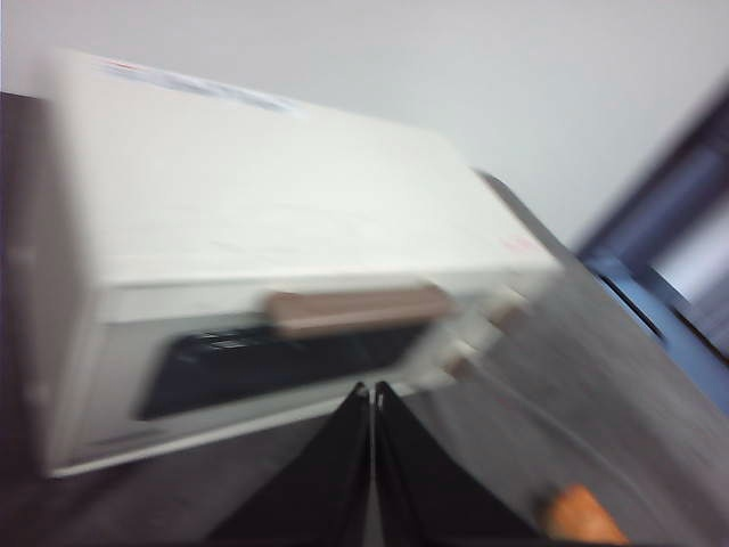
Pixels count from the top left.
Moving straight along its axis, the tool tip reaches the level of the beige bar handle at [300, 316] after 140 millimetres.
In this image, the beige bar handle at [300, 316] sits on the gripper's left.
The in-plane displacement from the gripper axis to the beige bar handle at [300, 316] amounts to 39 millimetres to the left and 44 millimetres down.
